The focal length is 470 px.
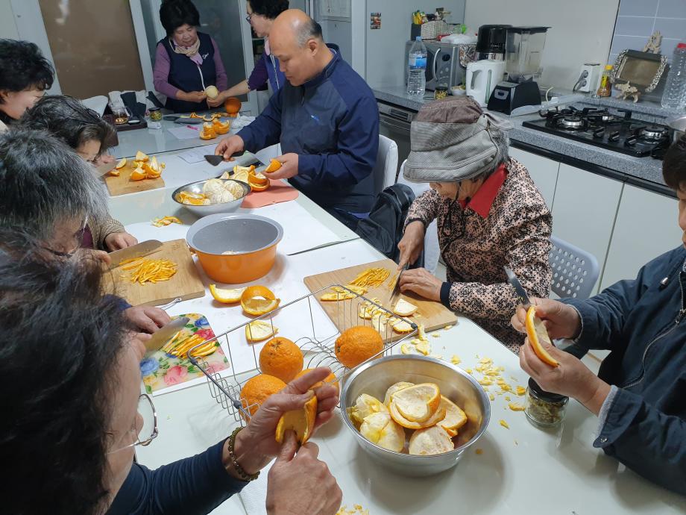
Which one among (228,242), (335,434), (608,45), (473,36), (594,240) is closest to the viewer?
(335,434)

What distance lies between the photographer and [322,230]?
191cm

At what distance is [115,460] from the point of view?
599 millimetres

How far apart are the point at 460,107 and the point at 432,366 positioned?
30.2 inches

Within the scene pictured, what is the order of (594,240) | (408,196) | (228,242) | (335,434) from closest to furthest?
(335,434)
(228,242)
(408,196)
(594,240)

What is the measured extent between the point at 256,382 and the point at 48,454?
0.51 metres

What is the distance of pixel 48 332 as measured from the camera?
0.47 m

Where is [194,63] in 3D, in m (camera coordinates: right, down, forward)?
(-1.24, -1.62, 3.96)

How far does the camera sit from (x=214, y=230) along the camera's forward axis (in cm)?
167

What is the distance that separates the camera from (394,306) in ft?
4.47

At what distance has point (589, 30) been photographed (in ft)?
10.4

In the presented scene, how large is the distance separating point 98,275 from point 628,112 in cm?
308

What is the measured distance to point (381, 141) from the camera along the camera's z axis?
8.16 feet

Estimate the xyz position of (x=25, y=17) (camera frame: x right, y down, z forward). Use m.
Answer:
(-2.87, -2.17, 4.29)

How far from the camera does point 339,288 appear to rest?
1.44 m

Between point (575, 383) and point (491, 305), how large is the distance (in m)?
0.49

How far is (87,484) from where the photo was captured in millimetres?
508

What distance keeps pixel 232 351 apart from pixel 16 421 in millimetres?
781

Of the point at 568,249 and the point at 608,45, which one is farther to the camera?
the point at 608,45

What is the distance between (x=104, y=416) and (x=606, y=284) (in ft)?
8.52

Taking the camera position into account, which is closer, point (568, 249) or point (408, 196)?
point (568, 249)

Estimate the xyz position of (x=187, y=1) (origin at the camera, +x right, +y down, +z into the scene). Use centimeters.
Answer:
(-118, -193, 359)

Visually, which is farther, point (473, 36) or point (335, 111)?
point (473, 36)
